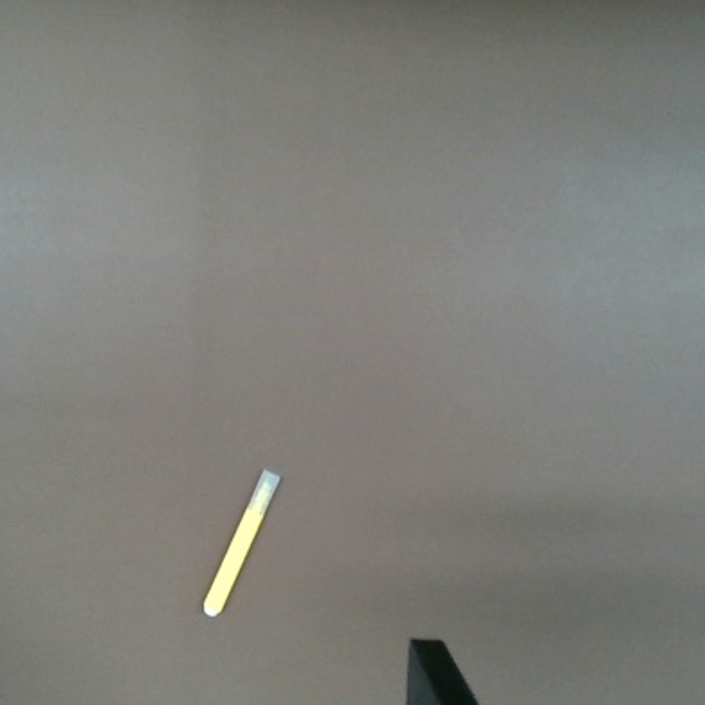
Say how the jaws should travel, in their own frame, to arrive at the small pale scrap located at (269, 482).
1.0 in to the right, 2.3 in down and 16.3 in forward
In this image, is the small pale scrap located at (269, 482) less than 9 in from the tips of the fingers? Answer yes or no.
no
